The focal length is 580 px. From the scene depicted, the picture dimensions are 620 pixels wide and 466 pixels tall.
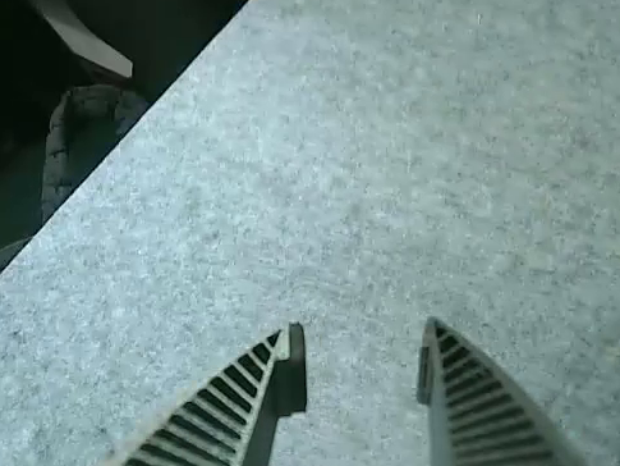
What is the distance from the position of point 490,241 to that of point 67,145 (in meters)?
0.51

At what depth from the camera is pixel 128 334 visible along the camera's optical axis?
0.39 meters

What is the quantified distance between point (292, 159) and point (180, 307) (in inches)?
5.18

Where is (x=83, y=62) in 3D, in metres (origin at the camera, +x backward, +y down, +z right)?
(-1.177, -0.337, -0.446)

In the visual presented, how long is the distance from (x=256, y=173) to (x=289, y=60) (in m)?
0.11

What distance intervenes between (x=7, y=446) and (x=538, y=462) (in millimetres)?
385

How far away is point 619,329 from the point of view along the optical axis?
12.13 inches

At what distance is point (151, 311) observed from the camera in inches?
15.63

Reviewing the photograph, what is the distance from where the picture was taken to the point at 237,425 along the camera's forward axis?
0.328 ft

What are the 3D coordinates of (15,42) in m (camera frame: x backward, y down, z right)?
(-1.105, -0.350, -0.542)

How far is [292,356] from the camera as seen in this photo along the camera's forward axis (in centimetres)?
12.3

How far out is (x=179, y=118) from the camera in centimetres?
47.4

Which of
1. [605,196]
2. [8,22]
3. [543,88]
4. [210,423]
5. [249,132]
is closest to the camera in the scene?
[210,423]

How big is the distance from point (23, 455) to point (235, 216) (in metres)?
0.20

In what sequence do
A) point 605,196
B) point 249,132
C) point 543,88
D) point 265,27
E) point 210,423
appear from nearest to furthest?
point 210,423
point 605,196
point 543,88
point 249,132
point 265,27

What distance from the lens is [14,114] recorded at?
4.040 ft

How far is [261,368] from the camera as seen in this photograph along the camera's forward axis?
0.387 feet

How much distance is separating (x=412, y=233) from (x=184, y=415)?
0.28 m

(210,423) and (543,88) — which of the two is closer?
(210,423)

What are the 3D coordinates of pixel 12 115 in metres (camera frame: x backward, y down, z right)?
(-1.230, -0.240, -0.612)

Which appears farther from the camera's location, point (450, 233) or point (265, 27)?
point (265, 27)

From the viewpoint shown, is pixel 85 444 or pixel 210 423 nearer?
pixel 210 423

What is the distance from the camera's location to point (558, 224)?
13.60 inches
